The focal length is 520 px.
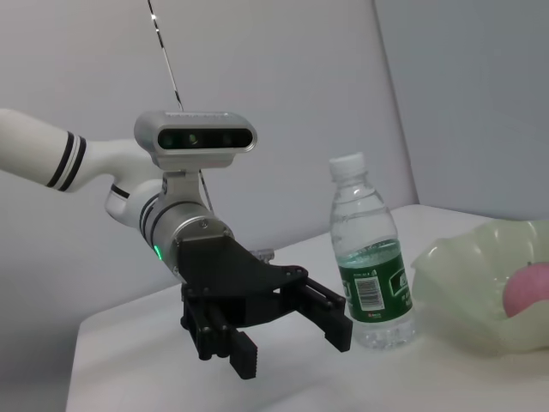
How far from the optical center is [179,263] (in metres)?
0.37

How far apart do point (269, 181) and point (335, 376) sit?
470mm

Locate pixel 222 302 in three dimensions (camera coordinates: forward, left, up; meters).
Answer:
(0.338, 0.037, -0.062)

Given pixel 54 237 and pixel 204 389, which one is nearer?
pixel 204 389

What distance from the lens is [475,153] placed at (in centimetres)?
75.7

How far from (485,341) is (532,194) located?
0.32 metres

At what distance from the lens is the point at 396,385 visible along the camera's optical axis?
16.45 inches

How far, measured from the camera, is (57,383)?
79.1 centimetres

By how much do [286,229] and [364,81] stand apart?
0.29 meters

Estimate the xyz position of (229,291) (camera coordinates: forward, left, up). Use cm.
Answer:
(34.1, 3.3, -5.5)

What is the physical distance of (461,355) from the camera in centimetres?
43.7

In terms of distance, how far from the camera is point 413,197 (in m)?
0.95

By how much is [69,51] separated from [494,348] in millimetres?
681

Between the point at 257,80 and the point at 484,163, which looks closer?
the point at 484,163

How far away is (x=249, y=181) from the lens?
869 millimetres

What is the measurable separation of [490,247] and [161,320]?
0.42 metres

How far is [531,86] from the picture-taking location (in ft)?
2.06

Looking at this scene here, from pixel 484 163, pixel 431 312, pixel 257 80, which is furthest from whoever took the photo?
pixel 257 80

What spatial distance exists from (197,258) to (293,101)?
544 mm

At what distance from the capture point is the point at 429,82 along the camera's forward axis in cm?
80.3

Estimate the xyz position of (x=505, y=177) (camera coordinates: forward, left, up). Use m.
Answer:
(0.719, -0.309, 0.041)

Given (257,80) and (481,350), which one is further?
(257,80)

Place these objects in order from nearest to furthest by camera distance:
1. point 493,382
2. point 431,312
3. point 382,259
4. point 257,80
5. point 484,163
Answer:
point 493,382 → point 382,259 → point 431,312 → point 484,163 → point 257,80
